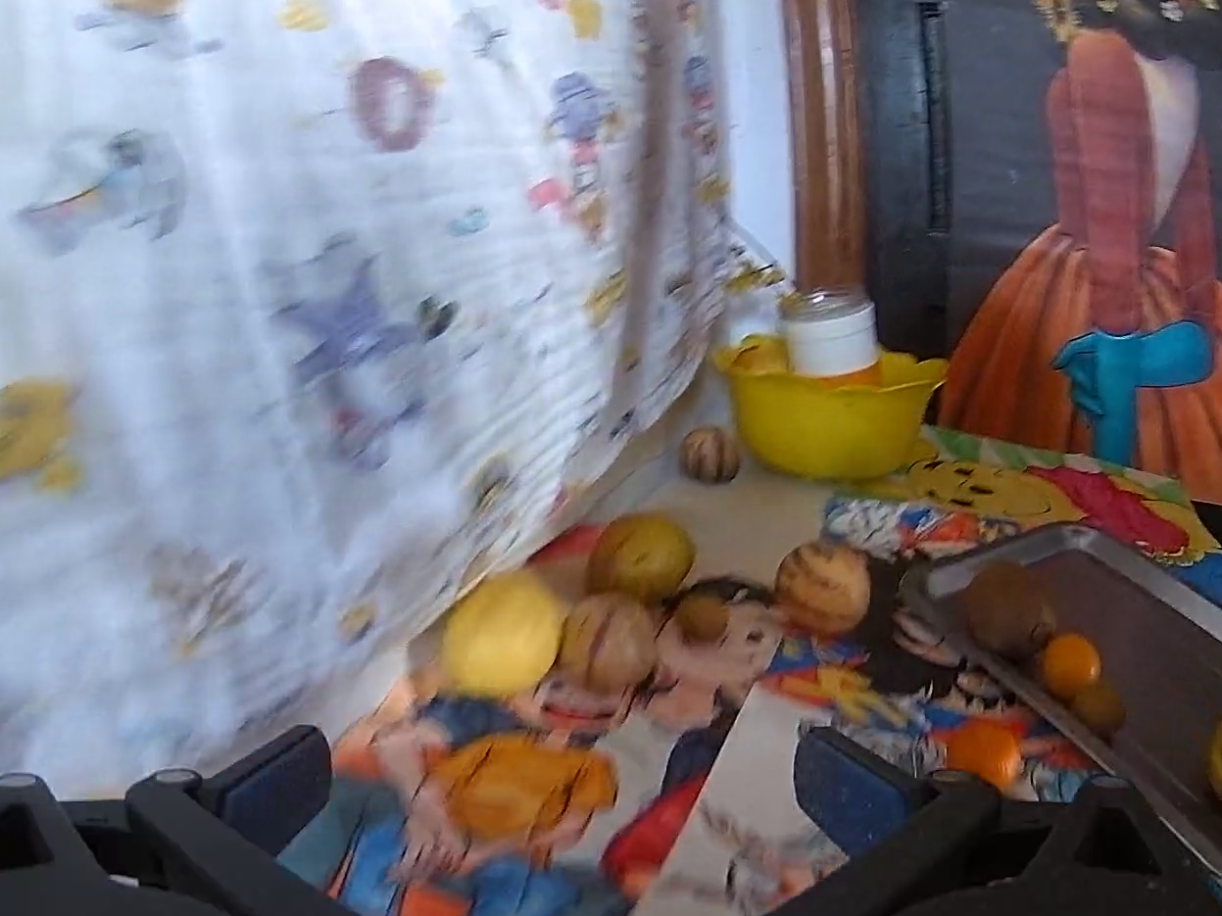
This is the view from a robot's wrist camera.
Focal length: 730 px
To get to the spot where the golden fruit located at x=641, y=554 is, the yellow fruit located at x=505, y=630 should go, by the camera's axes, 0.07 m right, 0.03 m up and 0.07 m forward.
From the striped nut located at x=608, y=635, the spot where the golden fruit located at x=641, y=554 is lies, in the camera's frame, 0.02 m right, 0.04 m up and 0.06 m forward.
